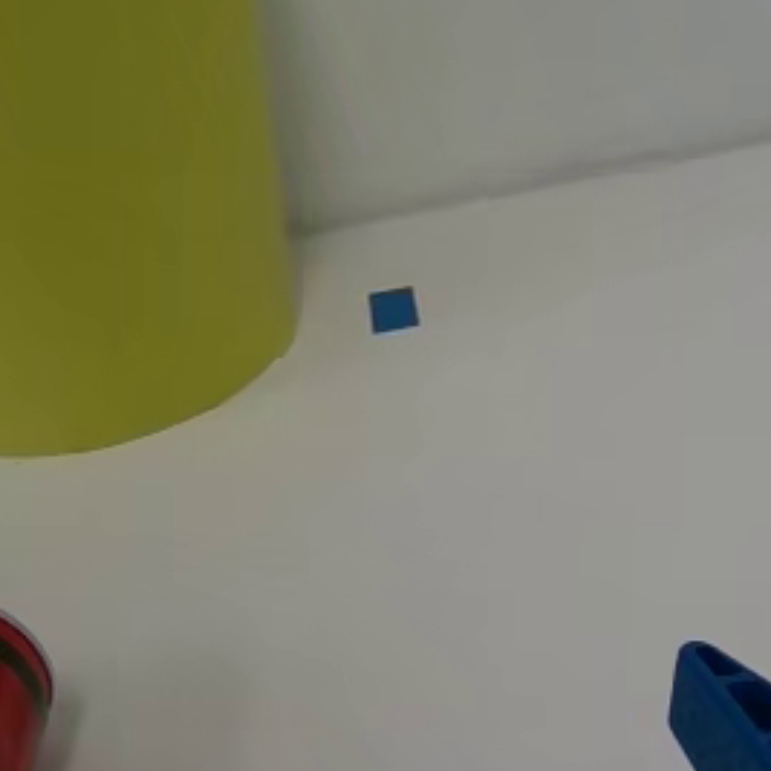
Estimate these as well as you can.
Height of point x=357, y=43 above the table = 3.5 inches
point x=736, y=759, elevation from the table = 4.0 inches
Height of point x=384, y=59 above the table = 3.1 inches
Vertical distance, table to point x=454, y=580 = 0.0 inches
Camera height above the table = 8.1 inches
